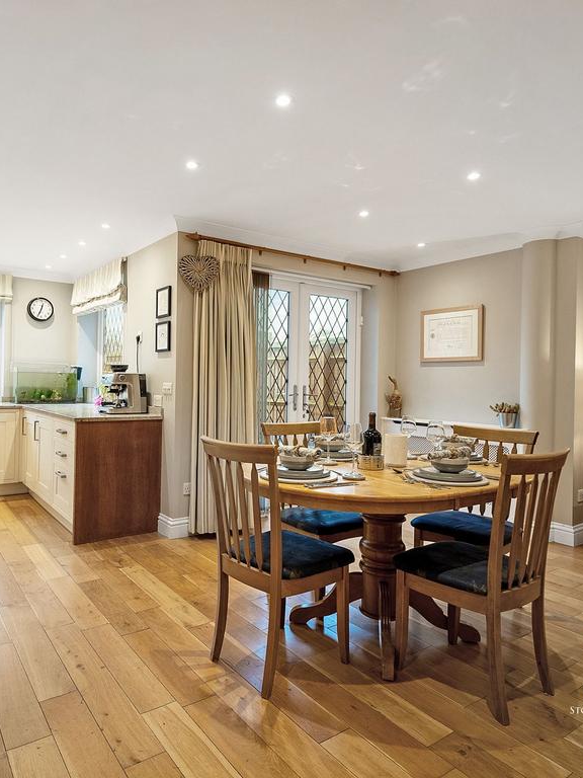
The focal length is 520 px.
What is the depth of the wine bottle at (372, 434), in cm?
252.9
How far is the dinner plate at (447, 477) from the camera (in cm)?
217.4
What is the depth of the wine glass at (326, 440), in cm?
274.0
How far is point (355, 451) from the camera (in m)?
2.684
